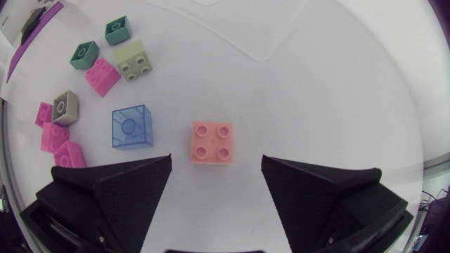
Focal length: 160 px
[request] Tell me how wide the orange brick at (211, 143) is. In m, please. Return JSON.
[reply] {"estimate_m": 0.030}
